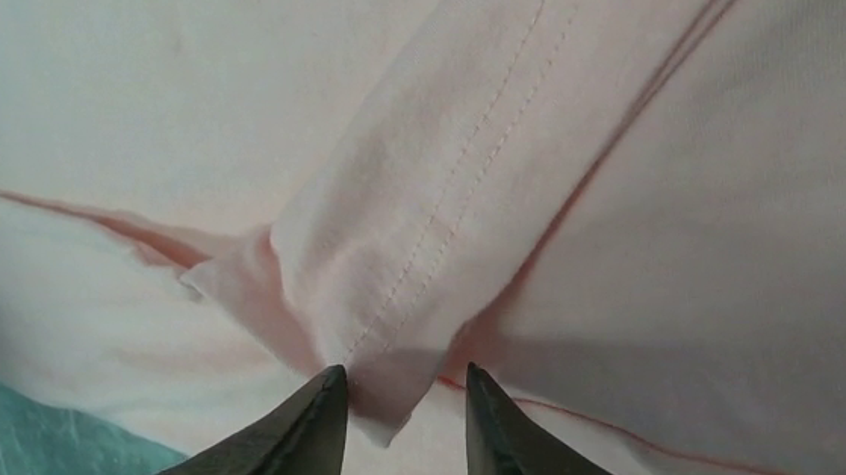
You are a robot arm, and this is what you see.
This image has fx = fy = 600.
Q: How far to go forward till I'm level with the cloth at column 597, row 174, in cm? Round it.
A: approx. 2 cm
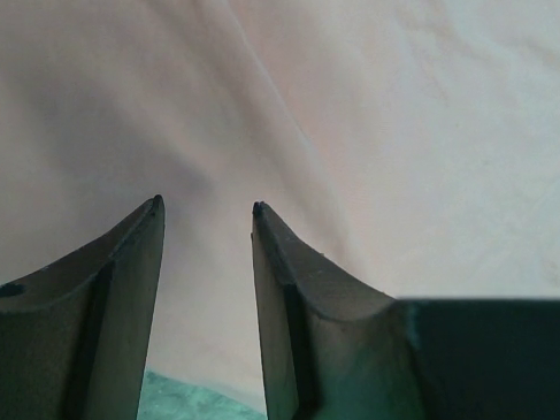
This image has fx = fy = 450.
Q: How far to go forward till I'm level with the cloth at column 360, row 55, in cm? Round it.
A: approx. 9 cm
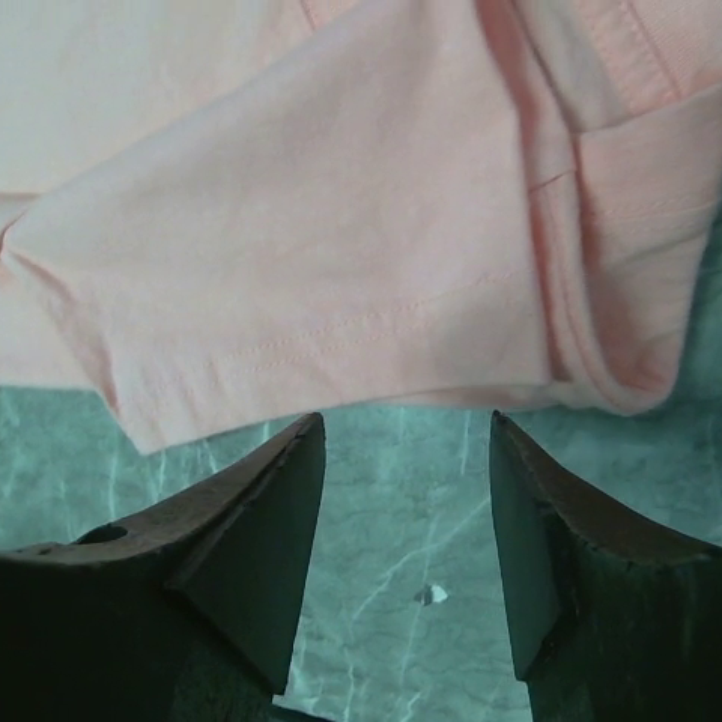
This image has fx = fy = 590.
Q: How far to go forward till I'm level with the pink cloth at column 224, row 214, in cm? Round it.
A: approx. 7 cm
